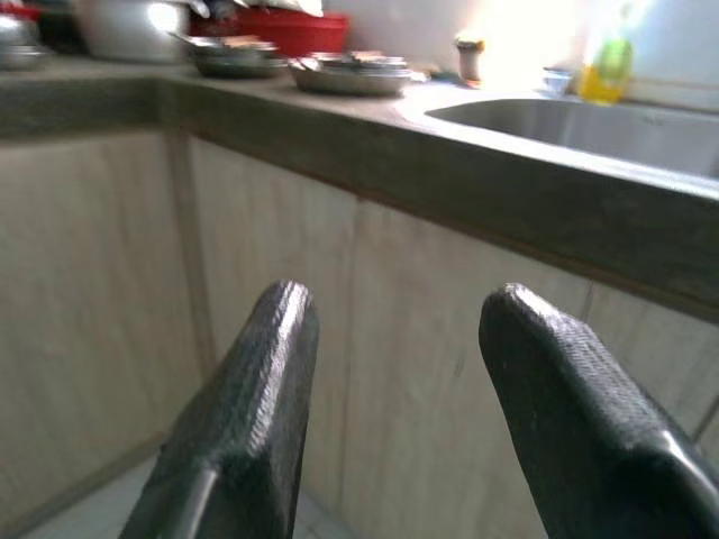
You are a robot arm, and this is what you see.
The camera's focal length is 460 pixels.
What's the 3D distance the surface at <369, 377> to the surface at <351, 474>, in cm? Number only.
25.6
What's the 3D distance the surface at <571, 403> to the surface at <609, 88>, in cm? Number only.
86.2
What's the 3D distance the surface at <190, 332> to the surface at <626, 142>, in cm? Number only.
91.6
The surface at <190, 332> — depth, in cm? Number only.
98.5
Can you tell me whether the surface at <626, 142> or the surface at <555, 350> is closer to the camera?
surface at <555, 350>
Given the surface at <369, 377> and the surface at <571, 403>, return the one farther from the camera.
surface at <369, 377>
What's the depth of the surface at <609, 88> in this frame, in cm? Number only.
76.6
